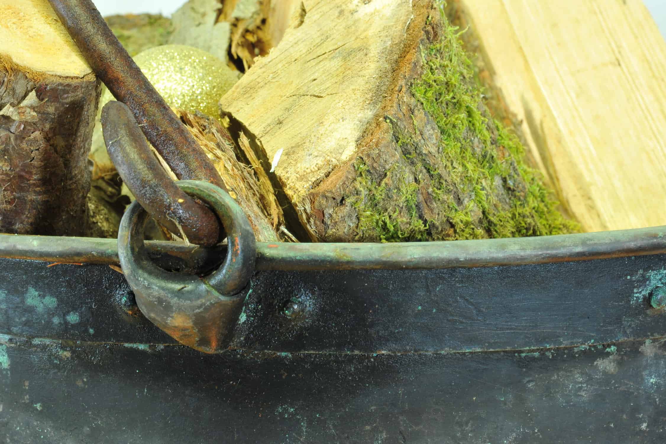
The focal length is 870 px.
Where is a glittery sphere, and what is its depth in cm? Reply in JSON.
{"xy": [185, 77], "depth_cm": 47.5}
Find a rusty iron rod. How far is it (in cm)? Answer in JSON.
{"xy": [154, 179], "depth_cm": 28.9}
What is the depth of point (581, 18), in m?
0.453
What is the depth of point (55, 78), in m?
0.332
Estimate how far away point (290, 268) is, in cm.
30.1
